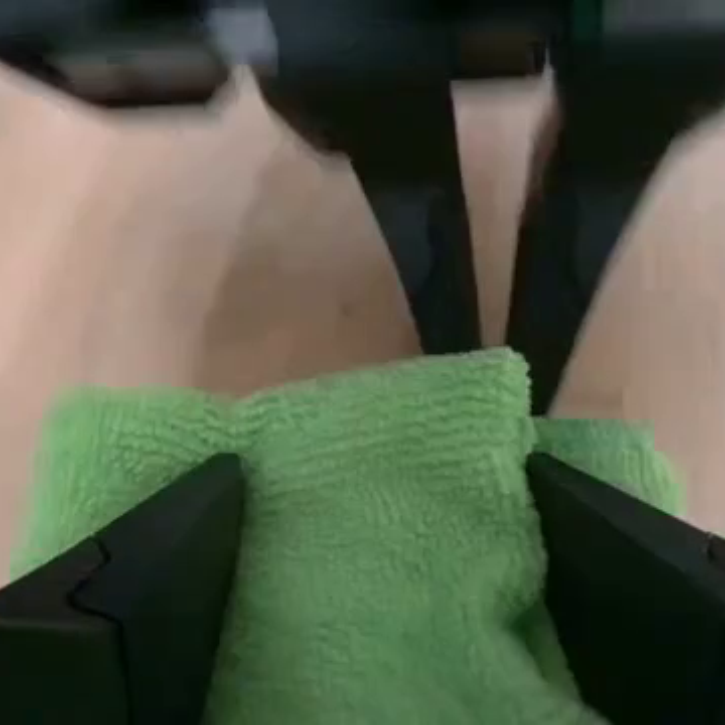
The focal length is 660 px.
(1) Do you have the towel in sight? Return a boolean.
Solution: True
